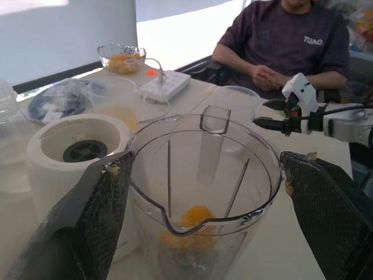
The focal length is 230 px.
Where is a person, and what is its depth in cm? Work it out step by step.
Pixel: (279, 47)
Opposite edges: (214, 49), (349, 49)
Apparent size = 349 - 214 = 135 px
Real size ~ 57.8 cm
Depth = focal length * real size / apparent size = 230 * 57.8 / 135 = 98.5 cm
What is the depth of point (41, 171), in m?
0.221
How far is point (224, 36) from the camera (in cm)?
109.2
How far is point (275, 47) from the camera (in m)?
1.001
